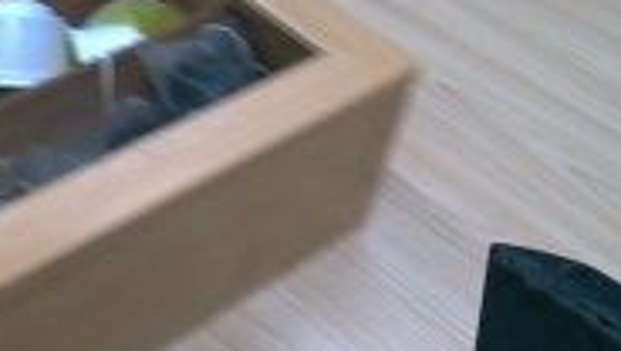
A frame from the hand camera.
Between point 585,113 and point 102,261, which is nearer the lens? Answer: Point 102,261
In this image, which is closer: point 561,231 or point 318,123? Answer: Point 318,123
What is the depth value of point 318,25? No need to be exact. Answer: 0.28m
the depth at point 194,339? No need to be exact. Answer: 0.28m
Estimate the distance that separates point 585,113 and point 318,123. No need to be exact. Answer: 0.21m
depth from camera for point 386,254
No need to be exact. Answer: 0.32m
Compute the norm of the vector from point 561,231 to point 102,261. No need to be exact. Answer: 0.22m
